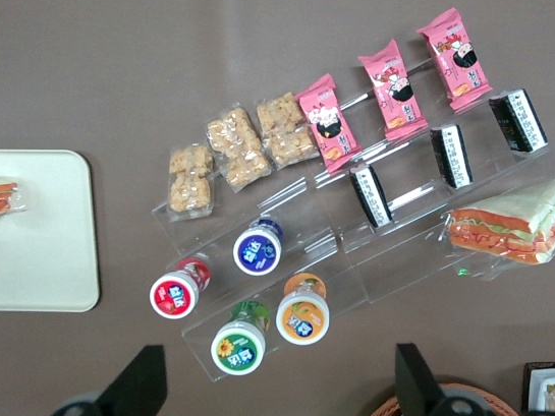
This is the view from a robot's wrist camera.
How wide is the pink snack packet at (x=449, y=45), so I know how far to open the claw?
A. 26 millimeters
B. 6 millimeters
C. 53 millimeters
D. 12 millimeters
C
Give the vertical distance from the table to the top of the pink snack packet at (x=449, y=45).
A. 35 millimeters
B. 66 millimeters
B
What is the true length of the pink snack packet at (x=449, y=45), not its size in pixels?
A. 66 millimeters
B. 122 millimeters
B
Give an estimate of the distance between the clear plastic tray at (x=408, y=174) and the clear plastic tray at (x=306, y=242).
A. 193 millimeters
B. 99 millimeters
A
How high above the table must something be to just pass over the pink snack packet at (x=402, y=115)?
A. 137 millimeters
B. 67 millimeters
B
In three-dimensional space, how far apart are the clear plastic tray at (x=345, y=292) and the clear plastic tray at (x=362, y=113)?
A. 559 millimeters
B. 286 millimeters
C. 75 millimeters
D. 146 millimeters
B
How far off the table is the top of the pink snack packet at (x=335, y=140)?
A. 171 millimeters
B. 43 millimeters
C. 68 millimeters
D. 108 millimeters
C
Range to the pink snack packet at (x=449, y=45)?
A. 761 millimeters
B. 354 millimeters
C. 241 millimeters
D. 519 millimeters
D
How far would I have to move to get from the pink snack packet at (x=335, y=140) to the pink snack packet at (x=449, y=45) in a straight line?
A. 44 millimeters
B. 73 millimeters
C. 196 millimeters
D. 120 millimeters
C
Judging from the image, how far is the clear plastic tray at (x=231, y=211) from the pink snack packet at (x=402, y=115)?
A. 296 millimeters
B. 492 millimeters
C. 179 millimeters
A
